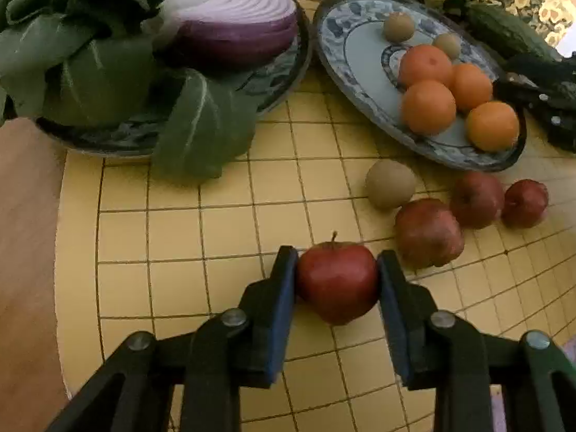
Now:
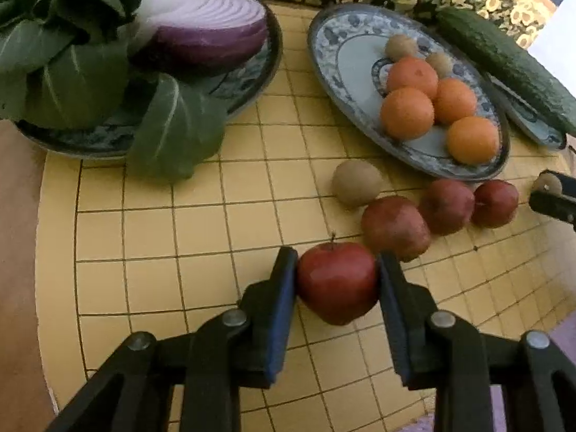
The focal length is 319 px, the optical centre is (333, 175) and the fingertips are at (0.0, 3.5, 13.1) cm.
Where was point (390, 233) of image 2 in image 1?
[425, 237]
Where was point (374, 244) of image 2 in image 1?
[406, 247]
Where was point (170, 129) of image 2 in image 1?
[198, 127]
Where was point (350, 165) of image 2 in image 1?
[382, 165]
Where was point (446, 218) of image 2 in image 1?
[473, 213]
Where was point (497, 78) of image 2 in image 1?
[528, 78]
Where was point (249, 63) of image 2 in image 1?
[279, 59]
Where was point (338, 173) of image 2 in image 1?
[370, 174]
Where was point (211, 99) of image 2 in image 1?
[241, 96]
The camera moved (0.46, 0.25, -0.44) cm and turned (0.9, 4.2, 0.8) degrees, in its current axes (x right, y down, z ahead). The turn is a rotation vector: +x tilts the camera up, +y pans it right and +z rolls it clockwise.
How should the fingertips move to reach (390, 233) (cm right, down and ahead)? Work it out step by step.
Same point in image 1: (425, 237)
Lens distortion: too large to triangulate
Depth ~ 13.4 cm
Right of the camera = (x - centre x) * depth / focal length = (390 - 333) * 13.4 / 319 = 2.4 cm
Down from the camera = (y - centre y) * depth / focal length = (233 - 175) * 13.4 / 319 = 2.4 cm
Offset = (right, down, depth) - fingertips = (2.4, 2.4, 13.4) - (0.0, 3.5, 13.1) = (2.4, -1.1, 0.3) cm
If I closed now, would that point be between the fingertips? maybe
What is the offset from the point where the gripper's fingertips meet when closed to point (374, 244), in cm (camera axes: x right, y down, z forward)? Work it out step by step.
Same point in image 1: (406, 247)
Lens distortion: too large to triangulate
Depth ~ 13.8 cm
Right of the camera = (x - centre x) * depth / focal length = (374 - 333) * 13.8 / 319 = 1.8 cm
Down from the camera = (y - centre y) * depth / focal length = (244 - 175) * 13.8 / 319 = 3.0 cm
Offset = (right, down, depth) - fingertips = (1.8, 3.0, 13.8) - (0.0, 3.5, 13.1) = (1.8, -0.5, 0.7) cm
If I closed now, would that point be between the fingertips? maybe
